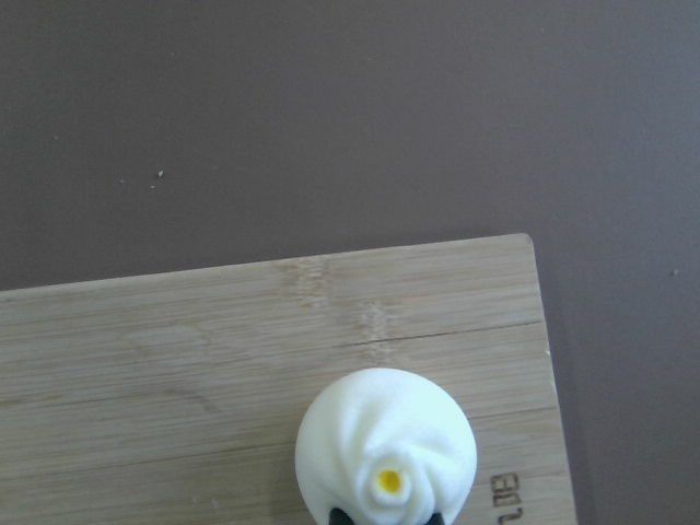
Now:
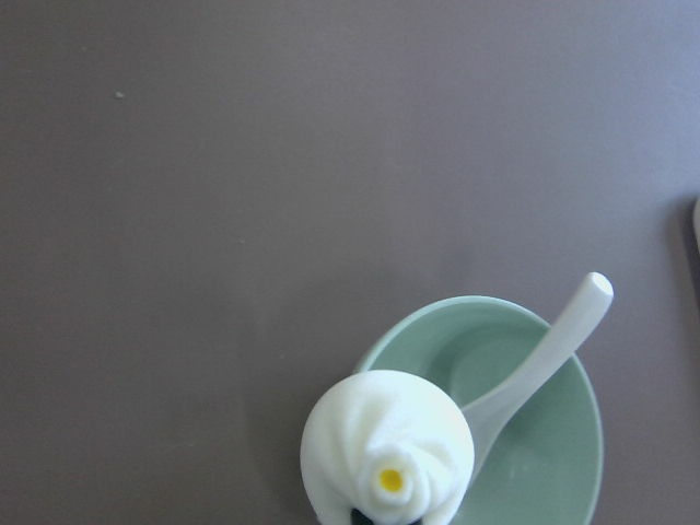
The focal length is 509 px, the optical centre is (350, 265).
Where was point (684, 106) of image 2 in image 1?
out of view
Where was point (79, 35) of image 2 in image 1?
out of view
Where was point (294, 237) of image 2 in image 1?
out of view
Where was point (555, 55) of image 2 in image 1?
out of view
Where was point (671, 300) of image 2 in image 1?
out of view
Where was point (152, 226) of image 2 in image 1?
out of view
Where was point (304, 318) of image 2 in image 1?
out of view
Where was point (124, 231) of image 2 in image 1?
out of view
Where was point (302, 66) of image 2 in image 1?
out of view
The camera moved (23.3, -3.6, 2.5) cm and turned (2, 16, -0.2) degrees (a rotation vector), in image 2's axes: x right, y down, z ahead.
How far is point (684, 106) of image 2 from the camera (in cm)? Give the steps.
Same point in image 1: out of view, so can't triangulate
Depth ~ 39.0 cm
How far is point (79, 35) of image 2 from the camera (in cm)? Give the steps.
Same point in image 1: out of view, so can't triangulate
Depth ~ 25.4 cm
